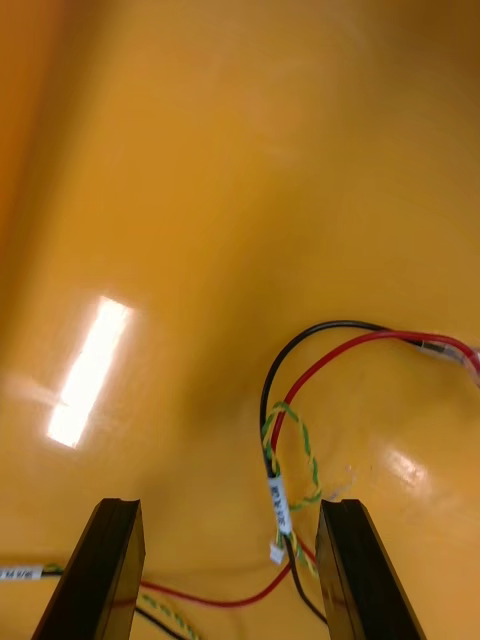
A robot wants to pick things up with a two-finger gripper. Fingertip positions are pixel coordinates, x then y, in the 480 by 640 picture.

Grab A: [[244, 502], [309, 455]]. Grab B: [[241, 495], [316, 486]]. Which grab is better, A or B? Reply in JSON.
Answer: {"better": "B", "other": "slips"}

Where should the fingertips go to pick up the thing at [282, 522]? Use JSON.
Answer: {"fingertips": [[240, 505], [321, 494]]}

